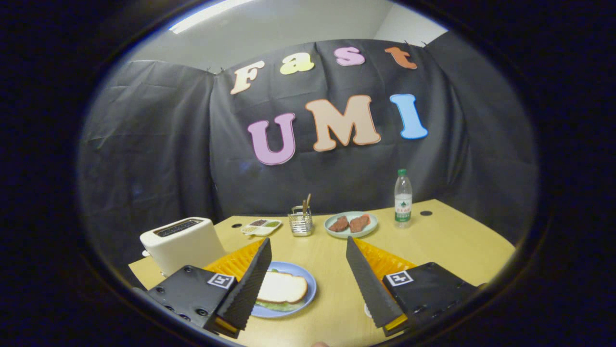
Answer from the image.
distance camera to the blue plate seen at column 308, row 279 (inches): 10.9
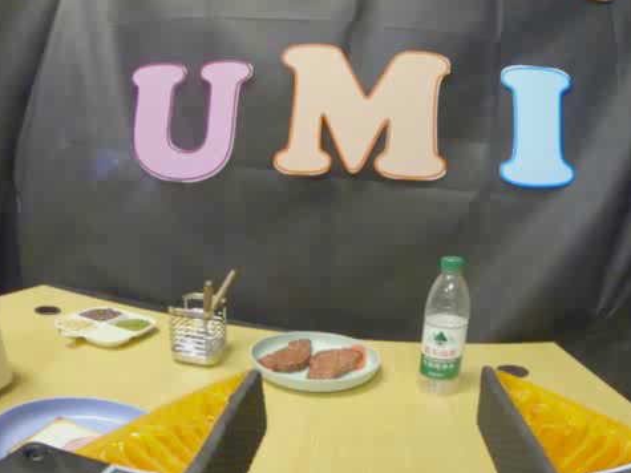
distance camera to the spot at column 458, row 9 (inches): 33.6
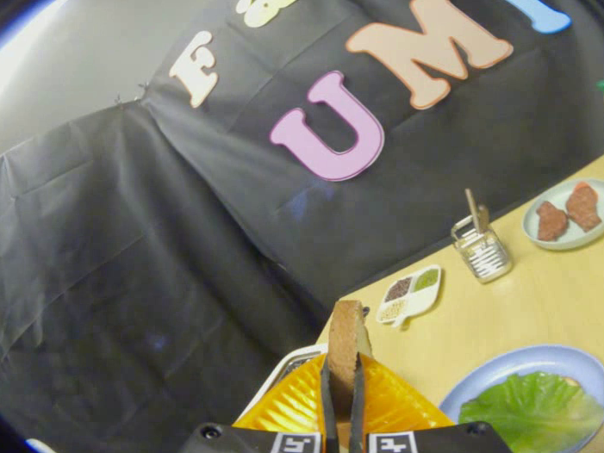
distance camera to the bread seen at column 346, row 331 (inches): 5.1
